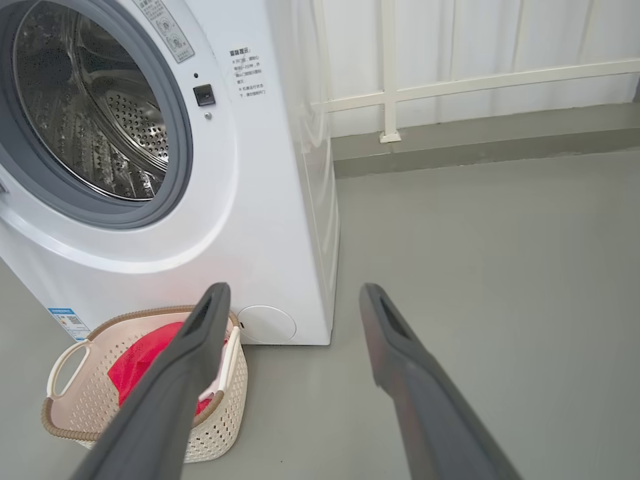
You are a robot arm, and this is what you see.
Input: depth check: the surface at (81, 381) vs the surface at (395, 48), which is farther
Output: The surface at (395, 48).
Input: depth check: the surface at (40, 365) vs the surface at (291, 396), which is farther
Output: The surface at (40, 365).
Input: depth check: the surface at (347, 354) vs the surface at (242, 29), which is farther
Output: The surface at (347, 354).
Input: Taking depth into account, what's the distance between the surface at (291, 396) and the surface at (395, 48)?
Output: 113.6 centimeters.
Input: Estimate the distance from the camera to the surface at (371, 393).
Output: 54.5 centimeters.
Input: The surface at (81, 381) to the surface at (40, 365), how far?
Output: 32.4 centimeters.
